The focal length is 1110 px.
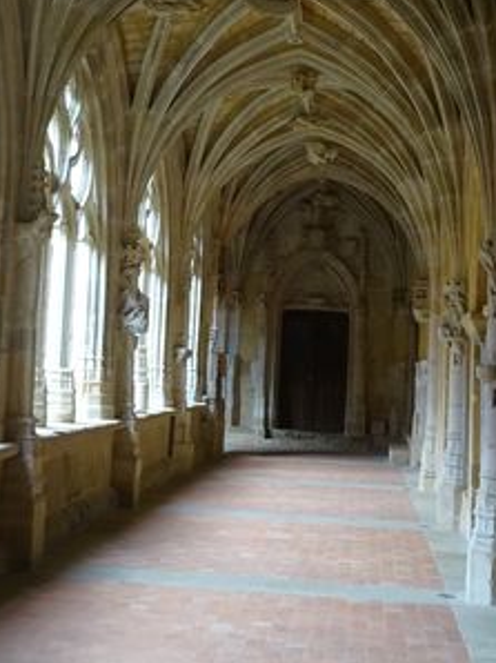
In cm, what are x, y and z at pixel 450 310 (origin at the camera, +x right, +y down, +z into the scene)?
(253, -27, 1387)

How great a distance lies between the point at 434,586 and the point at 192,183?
10606 millimetres

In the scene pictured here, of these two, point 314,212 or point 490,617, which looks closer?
point 490,617

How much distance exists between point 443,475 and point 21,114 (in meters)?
7.74

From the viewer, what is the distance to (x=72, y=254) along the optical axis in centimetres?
1230

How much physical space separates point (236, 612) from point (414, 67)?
809 cm

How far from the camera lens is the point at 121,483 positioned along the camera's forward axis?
13.7m

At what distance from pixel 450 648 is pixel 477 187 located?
6.19m

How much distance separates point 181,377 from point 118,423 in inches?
219

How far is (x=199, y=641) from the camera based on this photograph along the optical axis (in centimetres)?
728

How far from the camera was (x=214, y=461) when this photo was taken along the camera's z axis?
22.3m

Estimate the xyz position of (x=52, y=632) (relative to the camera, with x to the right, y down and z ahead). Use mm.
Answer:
(-1260, 1927, 7319)

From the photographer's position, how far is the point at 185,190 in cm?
1869

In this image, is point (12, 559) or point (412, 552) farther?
point (412, 552)

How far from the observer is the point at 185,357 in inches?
762

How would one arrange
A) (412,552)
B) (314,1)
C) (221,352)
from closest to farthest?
1. (412,552)
2. (314,1)
3. (221,352)

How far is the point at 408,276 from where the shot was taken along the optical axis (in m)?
29.3

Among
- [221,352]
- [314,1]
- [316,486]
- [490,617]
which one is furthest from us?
[221,352]

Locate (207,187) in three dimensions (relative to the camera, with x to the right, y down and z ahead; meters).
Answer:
(-0.72, -2.58, 19.68)

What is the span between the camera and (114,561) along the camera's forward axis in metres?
10.1

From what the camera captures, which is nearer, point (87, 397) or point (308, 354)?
point (87, 397)

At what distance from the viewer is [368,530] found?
12.8 m

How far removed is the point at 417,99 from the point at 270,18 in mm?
2169
